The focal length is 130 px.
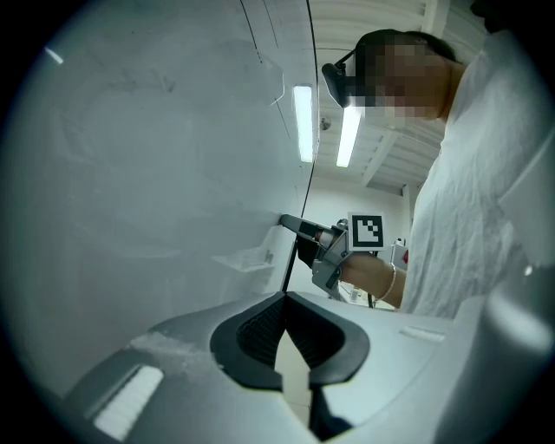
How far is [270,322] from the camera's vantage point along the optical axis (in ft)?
0.262

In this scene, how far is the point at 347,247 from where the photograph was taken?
0.185 meters

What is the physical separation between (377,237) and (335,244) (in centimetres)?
6.9

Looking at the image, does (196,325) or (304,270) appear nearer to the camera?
(196,325)

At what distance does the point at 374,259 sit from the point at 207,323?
0.228 m

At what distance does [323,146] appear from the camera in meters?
1.832

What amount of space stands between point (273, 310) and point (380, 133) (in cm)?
225.7

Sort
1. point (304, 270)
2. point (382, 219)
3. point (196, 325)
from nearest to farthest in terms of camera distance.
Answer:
1. point (196, 325)
2. point (382, 219)
3. point (304, 270)

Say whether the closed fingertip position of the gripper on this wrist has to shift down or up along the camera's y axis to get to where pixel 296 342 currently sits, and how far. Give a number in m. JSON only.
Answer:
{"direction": "down", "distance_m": 0.040}

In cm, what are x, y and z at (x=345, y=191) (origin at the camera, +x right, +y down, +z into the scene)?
(132.1, -62.8, 238.4)

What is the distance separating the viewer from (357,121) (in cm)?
99.2

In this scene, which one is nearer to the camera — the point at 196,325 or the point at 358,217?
the point at 196,325

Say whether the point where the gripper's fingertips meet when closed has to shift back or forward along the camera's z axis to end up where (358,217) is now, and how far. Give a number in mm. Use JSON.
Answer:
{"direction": "forward", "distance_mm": 75}

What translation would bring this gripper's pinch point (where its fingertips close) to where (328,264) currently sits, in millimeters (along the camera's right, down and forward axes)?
(75, 16, 97)

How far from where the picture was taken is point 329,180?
2.438 metres

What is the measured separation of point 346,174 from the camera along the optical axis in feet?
7.658

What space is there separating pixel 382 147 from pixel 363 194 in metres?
1.080

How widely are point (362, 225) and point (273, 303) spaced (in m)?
0.173

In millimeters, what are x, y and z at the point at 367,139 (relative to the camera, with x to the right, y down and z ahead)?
(1276, -1209, 1482)

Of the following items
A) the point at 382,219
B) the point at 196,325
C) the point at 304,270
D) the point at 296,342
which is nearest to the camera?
the point at 196,325

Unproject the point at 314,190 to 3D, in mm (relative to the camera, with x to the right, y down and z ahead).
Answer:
(687, -628, 2429)

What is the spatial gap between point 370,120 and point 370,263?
1988mm

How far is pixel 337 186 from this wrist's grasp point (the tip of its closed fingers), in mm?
2697

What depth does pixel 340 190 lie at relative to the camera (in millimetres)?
2393

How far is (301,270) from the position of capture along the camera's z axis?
83.47 inches

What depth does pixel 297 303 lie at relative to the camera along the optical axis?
0.084 meters
